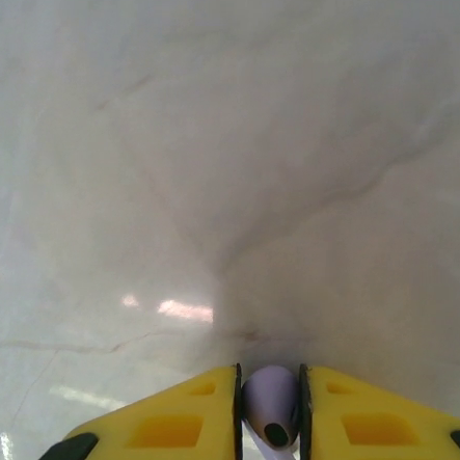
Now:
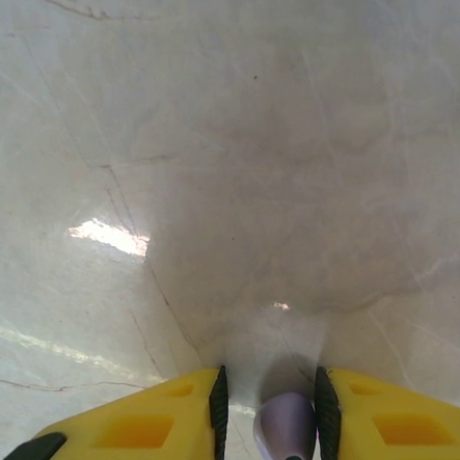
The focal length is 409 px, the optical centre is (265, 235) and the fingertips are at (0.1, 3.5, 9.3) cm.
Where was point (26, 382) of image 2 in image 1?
[87, 346]
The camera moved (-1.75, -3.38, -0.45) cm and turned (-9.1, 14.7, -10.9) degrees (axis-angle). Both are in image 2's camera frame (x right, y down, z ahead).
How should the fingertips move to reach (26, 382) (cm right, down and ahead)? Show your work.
Same point in image 1: (87, 346)
Lens distortion: small
With the camera's turn undone = (87, 346) rotated by (9.1, -14.7, 10.9) degrees = (-65, 240)
Parallax in y = 240 - 382 = -142 px
Pixels from centre = 240 - 235 = 5 px
Depth = (focal length × move down - pixels from centre × move ahead) / parallax = (409 × (-3.38) - 5 × (-0.45)) / (-142) = (-1382.42 - (-2.25)) / (-142) = -1380.17 / (-142) = 9.7 cm
Right of the camera = (x - centre x) × depth / focal length = (26 - 265) × 9.7 / 409 = -5.7 cm
Down from the camera = (y - centre y) × depth / focal length = (382 - 235) × 9.7 / 409 = 3.5 cm
Offset = (right, down, depth) - fingertips = (-5.7, 3.5, 9.7) - (0.1, 3.5, 9.3) = (-5.8, 0.0, 0.4) cm
Between the fingers? no
